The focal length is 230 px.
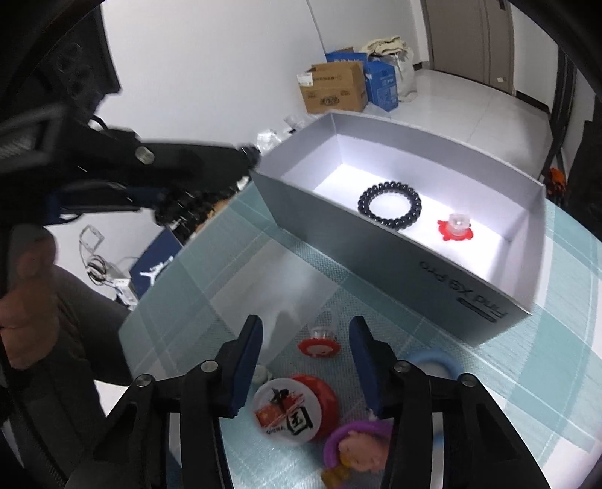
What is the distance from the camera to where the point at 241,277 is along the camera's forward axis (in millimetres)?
178

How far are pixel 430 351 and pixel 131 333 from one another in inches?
10.18

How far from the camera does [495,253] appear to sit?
13.0cm

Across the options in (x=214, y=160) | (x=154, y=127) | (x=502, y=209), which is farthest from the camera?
(x=154, y=127)

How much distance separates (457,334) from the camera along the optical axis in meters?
0.110

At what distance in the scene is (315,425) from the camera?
98 mm

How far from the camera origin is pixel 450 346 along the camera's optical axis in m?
0.112

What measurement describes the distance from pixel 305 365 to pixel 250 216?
143mm

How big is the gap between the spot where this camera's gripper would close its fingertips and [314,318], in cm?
1.7

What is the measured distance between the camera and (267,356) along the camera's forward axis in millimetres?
140

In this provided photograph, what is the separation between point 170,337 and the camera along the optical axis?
0.537 ft

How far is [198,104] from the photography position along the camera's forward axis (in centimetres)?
65.3

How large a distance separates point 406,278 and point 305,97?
1054 mm

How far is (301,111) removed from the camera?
37.17 inches

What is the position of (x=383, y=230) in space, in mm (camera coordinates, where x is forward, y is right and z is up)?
(95, 33, 13)

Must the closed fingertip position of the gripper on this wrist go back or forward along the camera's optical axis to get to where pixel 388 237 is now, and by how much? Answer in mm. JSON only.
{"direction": "back", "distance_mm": 34}

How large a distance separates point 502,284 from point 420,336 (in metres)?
0.074

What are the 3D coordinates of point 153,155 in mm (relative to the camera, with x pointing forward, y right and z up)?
(59, -51, 35)

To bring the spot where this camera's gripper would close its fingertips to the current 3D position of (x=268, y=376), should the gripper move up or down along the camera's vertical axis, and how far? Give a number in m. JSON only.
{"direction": "down", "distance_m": 0.035}

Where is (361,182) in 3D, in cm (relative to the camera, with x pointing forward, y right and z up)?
(19.7, 4.9, 7.1)

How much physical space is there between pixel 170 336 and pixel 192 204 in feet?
0.456

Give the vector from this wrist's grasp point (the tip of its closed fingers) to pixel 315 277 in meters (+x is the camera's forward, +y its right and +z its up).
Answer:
(0.033, 0.005, 0.025)

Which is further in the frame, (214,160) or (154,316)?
(154,316)

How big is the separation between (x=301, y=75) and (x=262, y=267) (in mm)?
984

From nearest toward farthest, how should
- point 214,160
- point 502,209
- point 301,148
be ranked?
point 214,160, point 502,209, point 301,148

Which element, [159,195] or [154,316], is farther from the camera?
[154,316]

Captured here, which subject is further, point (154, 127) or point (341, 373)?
point (154, 127)
